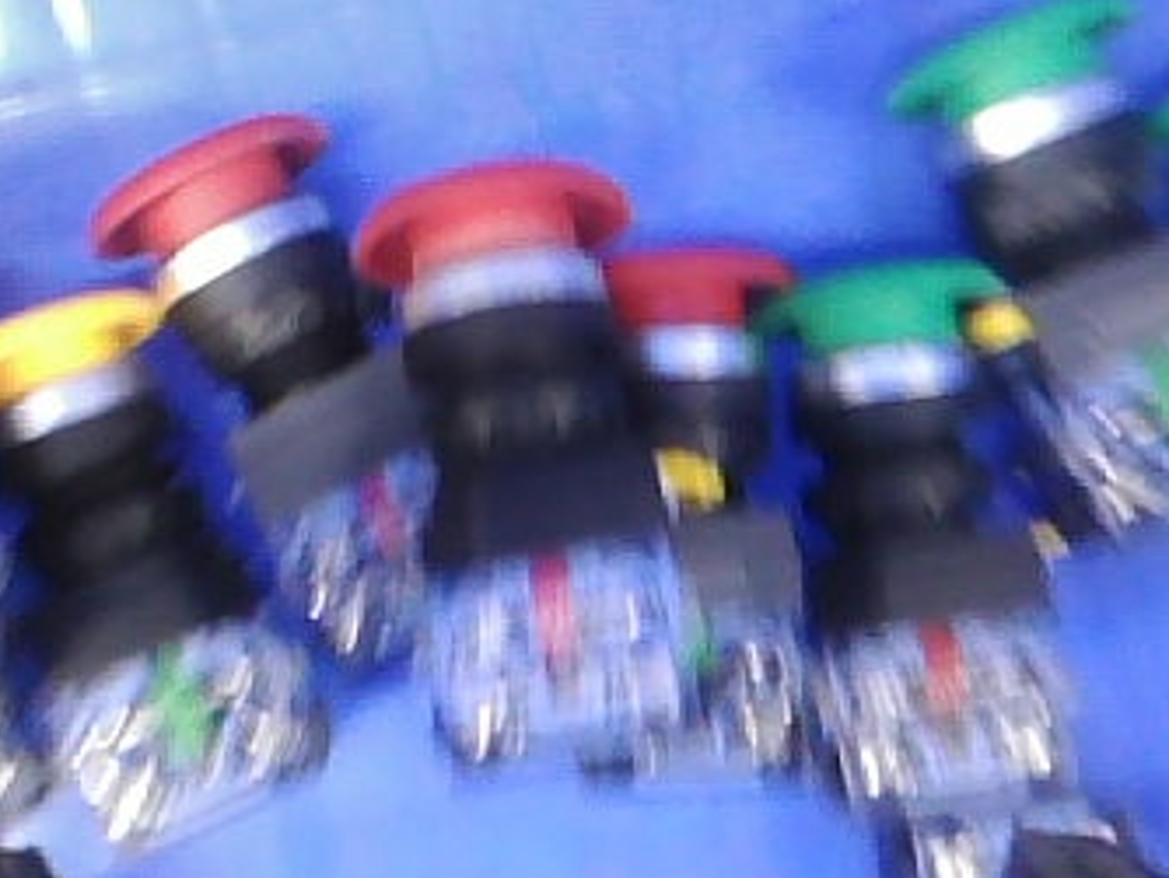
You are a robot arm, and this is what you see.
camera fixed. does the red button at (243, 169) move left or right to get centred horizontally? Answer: right
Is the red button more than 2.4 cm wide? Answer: No
